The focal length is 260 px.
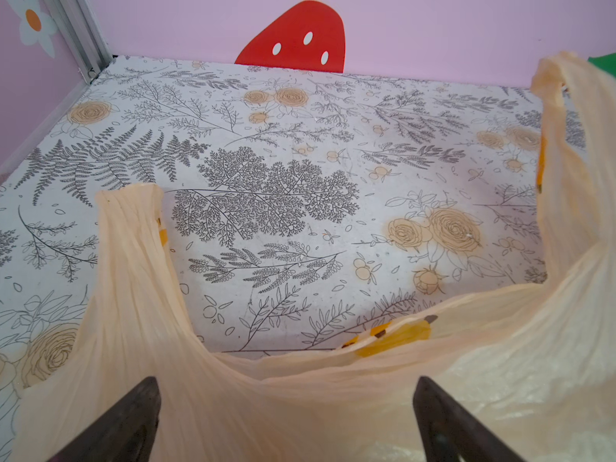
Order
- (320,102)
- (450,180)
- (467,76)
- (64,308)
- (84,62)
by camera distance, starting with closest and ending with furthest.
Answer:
(64,308) < (450,180) < (320,102) < (84,62) < (467,76)

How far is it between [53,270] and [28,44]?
29.3 cm

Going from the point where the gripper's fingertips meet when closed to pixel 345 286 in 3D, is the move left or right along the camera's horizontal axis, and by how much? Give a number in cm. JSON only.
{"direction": "right", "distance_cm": 3.3}

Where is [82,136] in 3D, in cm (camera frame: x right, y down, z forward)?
(-22.3, -8.8, 24.2)

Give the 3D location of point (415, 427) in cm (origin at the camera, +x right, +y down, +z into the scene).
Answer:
(5.2, 8.9, 12.5)

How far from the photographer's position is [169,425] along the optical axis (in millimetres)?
116

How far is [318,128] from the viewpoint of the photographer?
0.282 m

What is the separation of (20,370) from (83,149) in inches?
7.26

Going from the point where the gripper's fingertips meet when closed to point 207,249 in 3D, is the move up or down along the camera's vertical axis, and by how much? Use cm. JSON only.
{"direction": "up", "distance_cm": 4.2}

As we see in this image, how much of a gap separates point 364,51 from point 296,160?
230 millimetres

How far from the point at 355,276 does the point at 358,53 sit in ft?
1.073

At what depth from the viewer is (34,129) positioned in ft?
0.907

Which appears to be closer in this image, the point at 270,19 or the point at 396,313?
the point at 396,313

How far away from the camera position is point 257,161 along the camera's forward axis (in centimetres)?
24.3

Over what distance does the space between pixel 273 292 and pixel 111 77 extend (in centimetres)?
33.2

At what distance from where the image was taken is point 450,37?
368 millimetres

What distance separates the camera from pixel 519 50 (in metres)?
0.381

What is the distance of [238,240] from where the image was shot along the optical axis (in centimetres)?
19.2

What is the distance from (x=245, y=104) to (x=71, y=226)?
0.666 feet

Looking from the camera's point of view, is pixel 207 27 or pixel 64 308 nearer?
pixel 64 308

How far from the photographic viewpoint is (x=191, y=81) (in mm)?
314

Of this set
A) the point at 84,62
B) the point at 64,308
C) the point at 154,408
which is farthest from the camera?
the point at 84,62

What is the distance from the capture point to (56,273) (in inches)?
6.36

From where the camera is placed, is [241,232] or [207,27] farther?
[207,27]

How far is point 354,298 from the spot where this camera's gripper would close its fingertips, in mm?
94

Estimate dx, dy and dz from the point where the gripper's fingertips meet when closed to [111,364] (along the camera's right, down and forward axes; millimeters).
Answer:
(-96, 11, 34)

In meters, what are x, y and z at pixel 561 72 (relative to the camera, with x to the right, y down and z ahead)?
(0.150, -0.088, 0.171)
